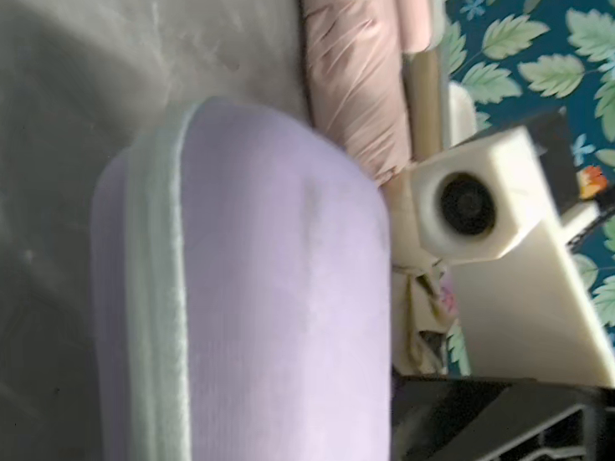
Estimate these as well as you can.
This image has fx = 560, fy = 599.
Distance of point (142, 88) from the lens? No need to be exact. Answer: about 0.18 m
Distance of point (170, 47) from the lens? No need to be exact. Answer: about 0.20 m
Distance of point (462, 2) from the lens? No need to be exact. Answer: about 0.81 m
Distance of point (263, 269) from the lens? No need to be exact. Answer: about 0.09 m
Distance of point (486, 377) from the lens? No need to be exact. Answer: about 0.18 m
